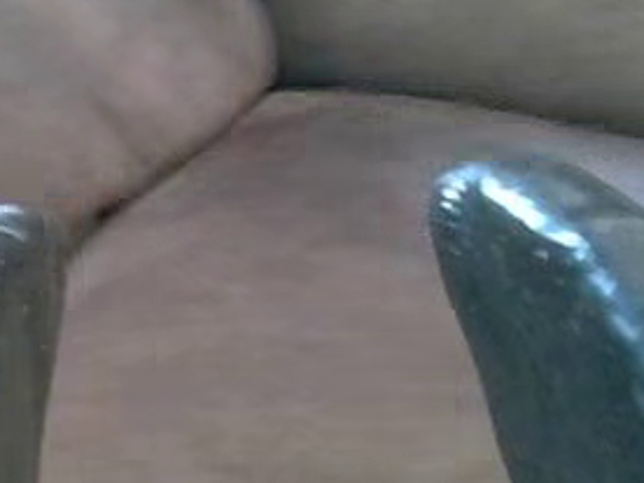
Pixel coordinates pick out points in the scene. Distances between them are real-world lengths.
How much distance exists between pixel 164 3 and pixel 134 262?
21.5 cm

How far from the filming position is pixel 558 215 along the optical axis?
8.1 cm

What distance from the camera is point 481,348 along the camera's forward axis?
97mm

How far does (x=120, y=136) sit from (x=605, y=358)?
39.8 centimetres

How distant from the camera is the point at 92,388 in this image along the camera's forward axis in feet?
1.085

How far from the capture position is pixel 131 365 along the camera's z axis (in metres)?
0.342

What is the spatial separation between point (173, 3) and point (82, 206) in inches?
7.99

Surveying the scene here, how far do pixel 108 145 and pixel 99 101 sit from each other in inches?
0.86

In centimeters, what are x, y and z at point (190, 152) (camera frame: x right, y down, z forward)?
(-7.6, -5.1, 52.7)

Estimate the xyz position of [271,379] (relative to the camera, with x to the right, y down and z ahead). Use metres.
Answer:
(-0.019, 0.049, 0.343)

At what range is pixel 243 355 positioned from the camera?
1.153 feet

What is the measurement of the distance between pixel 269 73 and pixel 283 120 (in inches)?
4.10

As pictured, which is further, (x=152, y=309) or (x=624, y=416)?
(x=152, y=309)

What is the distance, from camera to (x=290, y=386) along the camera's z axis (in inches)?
13.46

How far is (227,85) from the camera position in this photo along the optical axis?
598mm

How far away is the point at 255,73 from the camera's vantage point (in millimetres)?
660

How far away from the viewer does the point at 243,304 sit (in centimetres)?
37.7

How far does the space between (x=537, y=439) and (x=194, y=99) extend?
18.79 inches

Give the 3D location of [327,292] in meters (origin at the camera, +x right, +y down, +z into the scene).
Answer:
(0.001, 0.020, 0.390)
